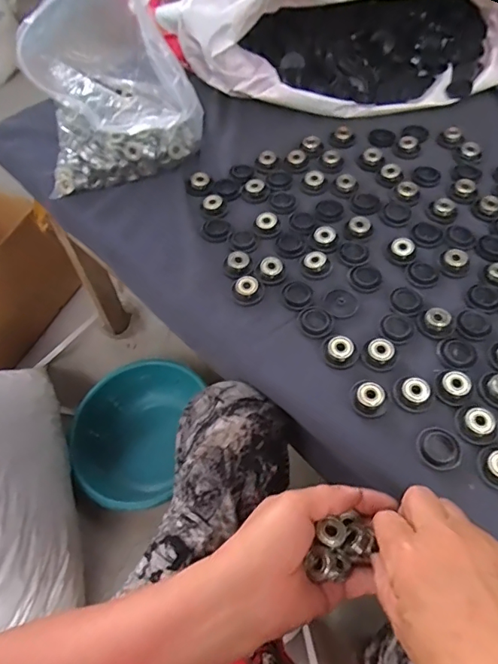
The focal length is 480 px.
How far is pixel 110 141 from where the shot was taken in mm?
559

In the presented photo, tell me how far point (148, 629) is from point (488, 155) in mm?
610

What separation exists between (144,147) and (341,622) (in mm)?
712

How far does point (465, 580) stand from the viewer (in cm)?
25.7

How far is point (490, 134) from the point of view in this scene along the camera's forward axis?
60.5 cm

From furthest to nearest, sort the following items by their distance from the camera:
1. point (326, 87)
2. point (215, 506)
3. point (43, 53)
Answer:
point (326, 87) > point (43, 53) > point (215, 506)

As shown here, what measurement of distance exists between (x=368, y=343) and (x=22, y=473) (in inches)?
20.11

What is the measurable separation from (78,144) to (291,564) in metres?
0.51

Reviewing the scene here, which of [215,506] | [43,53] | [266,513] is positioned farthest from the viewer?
[43,53]

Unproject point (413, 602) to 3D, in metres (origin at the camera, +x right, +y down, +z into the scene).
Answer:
(0.086, 0.142, 0.257)

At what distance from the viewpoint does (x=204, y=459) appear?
45.9 cm

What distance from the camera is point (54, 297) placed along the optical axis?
107.5 cm

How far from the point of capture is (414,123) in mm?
624

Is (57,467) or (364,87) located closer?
(364,87)

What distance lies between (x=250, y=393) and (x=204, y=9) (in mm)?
448

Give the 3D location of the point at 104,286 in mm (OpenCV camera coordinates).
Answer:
(-288, -92, 947)

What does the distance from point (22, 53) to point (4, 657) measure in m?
0.56

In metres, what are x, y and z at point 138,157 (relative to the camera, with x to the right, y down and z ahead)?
(-0.134, -0.211, 0.566)

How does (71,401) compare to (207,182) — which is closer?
(207,182)

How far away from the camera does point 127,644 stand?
0.952 feet

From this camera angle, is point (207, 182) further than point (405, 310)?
Yes

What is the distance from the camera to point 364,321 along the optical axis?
0.46m

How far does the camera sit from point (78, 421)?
0.89 meters
